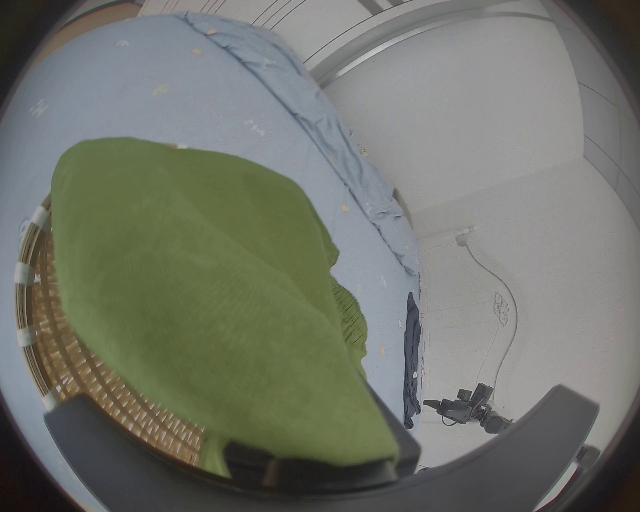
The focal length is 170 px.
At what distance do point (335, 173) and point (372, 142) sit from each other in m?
1.140

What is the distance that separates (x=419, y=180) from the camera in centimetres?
147.3

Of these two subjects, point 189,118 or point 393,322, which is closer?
point 189,118

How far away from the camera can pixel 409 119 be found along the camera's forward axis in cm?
108.1

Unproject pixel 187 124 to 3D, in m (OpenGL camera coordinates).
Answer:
(-0.207, 0.207, -0.185)

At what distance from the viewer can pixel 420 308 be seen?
1.099 m

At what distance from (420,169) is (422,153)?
161mm

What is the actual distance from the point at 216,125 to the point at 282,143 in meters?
0.164

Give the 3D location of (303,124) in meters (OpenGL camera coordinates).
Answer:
(-0.051, 0.408, -0.451)

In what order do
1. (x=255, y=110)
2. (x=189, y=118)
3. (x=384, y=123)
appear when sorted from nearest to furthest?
1. (x=189, y=118)
2. (x=255, y=110)
3. (x=384, y=123)

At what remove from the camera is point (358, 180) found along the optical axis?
1.952 feet

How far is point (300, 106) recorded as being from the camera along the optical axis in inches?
16.58

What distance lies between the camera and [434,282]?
1172 millimetres

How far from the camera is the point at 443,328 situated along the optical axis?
3.120 feet

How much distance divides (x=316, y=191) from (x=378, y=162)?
1368 millimetres

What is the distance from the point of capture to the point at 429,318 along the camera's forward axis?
105.8cm

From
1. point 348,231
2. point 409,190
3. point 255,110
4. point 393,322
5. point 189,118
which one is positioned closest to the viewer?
point 189,118

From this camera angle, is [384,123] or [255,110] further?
[384,123]

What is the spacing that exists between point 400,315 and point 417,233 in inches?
47.82

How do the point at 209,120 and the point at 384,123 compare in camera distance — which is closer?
the point at 209,120

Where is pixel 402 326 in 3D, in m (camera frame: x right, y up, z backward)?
(0.363, -0.310, -0.688)

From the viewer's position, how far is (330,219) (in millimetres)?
429

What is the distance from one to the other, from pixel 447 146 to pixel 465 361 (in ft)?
5.490
